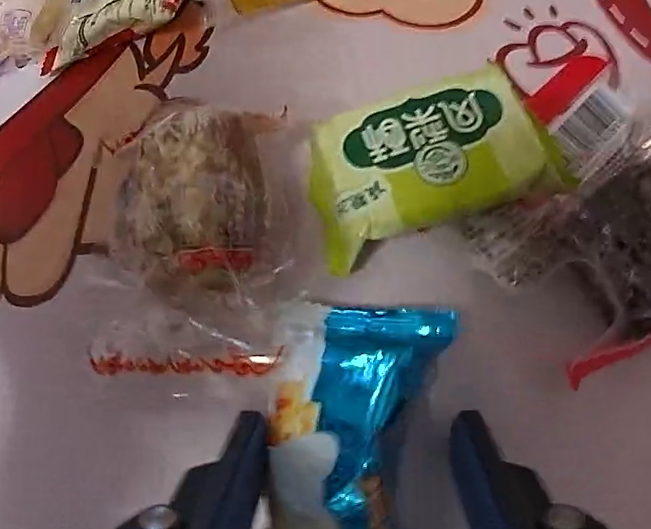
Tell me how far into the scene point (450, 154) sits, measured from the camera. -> about 126 mm
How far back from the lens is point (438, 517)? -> about 117 mm
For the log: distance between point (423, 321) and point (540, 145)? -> about 57 mm
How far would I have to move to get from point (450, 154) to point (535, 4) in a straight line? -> about 86 mm
